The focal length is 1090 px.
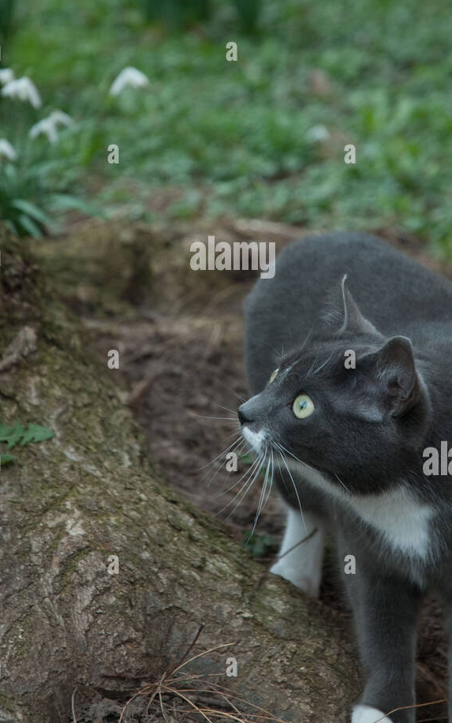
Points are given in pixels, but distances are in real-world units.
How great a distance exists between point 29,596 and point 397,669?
2.69 ft

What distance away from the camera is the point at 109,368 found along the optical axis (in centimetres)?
320

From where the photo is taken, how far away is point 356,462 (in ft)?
7.56

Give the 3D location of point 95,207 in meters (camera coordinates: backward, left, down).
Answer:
(-4.48, 0.54, -0.64)

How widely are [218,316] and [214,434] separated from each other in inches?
26.1

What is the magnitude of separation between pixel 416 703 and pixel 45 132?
279 cm

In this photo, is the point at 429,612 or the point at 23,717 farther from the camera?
the point at 429,612

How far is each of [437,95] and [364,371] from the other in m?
3.84

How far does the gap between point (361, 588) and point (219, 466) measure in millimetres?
741

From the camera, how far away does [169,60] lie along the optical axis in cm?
606

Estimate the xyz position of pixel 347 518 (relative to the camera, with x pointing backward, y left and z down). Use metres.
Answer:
(-2.55, -0.28, 0.36)

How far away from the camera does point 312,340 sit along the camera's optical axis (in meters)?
2.53

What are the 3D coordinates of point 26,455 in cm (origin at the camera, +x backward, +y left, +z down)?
(-257, 47, 22)

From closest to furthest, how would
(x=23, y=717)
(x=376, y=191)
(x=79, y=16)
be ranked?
(x=23, y=717)
(x=376, y=191)
(x=79, y=16)

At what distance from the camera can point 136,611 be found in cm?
236

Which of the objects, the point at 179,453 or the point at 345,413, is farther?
the point at 179,453

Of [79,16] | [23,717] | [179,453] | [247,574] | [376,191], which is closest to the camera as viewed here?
[23,717]

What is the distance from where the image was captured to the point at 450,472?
233 cm

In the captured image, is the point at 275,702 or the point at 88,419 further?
the point at 88,419

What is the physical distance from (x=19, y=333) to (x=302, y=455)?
2.81 feet

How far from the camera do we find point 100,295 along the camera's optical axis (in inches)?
152

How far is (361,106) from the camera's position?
5585 millimetres

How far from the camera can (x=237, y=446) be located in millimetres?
3191
